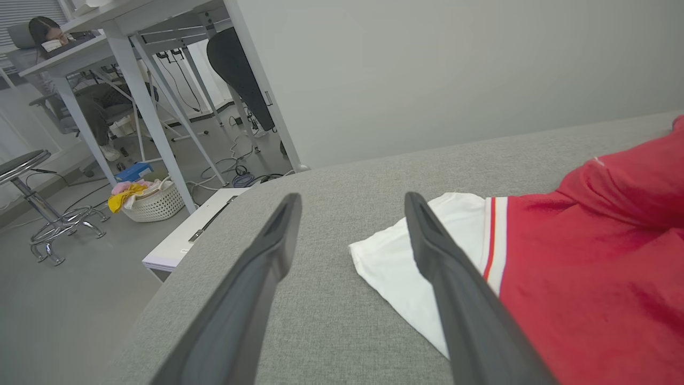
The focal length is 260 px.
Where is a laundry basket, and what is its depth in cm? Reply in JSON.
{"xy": [152, 200], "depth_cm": 113.6}
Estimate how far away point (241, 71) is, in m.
1.160
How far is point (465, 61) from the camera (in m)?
0.523
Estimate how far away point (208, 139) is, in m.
2.200
